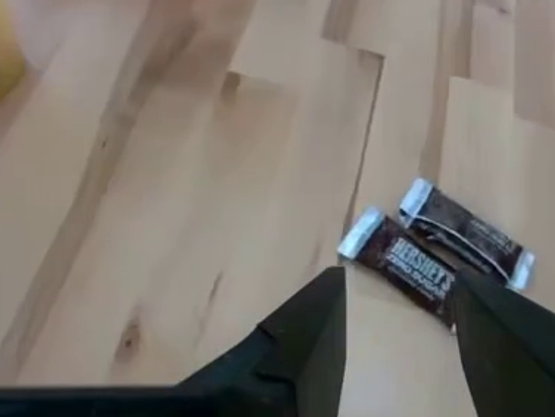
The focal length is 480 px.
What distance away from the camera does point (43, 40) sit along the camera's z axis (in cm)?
28.3

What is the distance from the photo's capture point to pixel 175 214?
24.3 cm

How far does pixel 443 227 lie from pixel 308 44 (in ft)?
0.464

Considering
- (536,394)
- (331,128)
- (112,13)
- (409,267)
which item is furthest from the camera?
(112,13)

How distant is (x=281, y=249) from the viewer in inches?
9.34

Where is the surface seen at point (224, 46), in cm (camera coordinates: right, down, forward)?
(-3.0, -9.5, 28.9)

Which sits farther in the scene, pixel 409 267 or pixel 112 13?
pixel 112 13

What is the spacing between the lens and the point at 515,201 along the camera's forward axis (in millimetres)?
254

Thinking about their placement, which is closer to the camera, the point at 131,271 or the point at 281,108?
the point at 131,271

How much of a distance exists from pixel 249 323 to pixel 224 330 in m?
0.011

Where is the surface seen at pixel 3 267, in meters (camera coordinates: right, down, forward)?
(-0.117, 0.026, 0.229)

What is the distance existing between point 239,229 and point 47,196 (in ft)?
0.294

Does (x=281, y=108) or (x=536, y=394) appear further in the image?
(x=281, y=108)

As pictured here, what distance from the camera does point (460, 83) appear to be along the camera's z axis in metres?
0.288

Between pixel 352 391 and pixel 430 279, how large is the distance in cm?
6.4

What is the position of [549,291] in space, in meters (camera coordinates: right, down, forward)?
(0.143, 0.044, 0.232)

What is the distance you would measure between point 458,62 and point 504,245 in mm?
130

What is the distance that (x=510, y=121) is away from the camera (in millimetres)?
277

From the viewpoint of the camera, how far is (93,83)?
0.272 meters

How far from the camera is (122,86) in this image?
0.273 meters

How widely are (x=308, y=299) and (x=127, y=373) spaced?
0.151m

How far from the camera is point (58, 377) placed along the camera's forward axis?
21.1cm

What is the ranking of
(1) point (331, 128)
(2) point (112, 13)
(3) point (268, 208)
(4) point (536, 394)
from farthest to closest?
(2) point (112, 13) > (1) point (331, 128) > (3) point (268, 208) > (4) point (536, 394)
